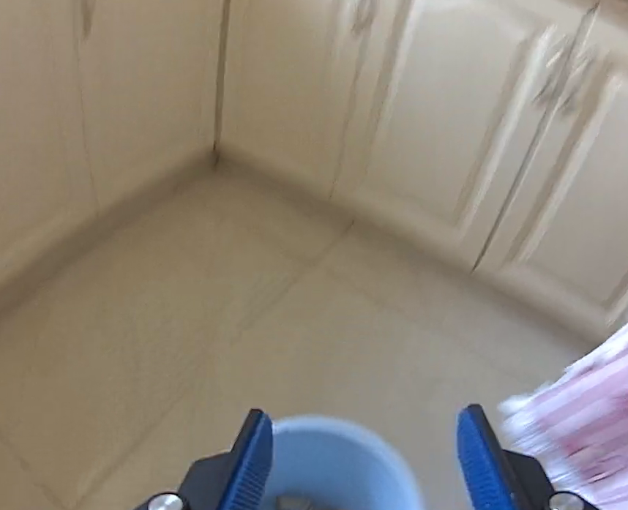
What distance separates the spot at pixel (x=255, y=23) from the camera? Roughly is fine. 1.02 meters
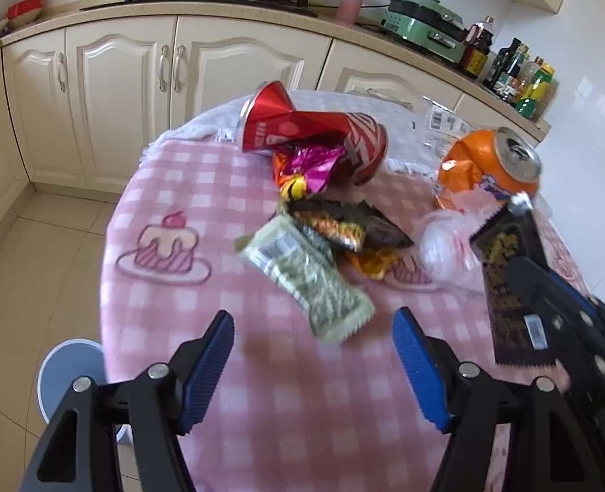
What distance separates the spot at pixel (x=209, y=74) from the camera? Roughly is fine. 0.64 meters
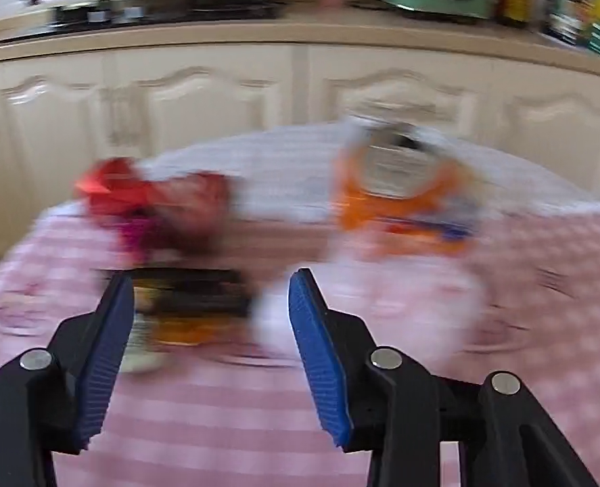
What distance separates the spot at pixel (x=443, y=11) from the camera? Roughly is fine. 0.78 meters
